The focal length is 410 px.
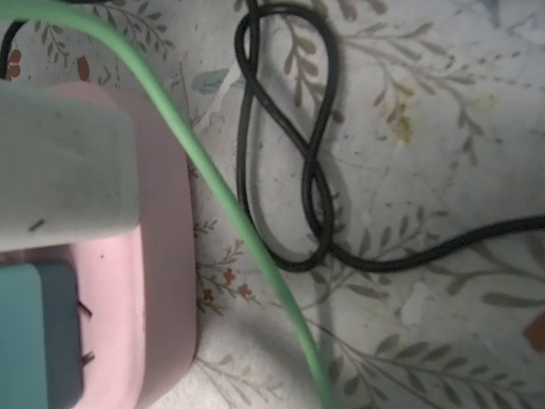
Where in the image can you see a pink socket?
(161, 248)

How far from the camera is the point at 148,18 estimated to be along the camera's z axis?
0.135 m

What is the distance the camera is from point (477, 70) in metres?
0.101

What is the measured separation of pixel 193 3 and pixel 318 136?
60 mm

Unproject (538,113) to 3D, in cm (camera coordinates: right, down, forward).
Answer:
(5.5, -1.8, 9.7)

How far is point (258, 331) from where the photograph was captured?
0.122 m

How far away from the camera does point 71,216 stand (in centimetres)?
7.9

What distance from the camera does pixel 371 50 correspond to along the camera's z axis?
0.109 meters

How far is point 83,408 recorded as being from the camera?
11.0 centimetres

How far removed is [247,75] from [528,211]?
75 millimetres

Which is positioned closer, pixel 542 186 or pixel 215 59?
pixel 542 186

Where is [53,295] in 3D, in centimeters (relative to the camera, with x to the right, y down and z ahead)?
(-5.9, 2.3, 10.1)

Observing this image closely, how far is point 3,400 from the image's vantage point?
85 mm

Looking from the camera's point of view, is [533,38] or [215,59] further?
[215,59]

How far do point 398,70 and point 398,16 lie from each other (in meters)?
0.012

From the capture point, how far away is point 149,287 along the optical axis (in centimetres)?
10.4

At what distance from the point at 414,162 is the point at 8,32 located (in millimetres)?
169
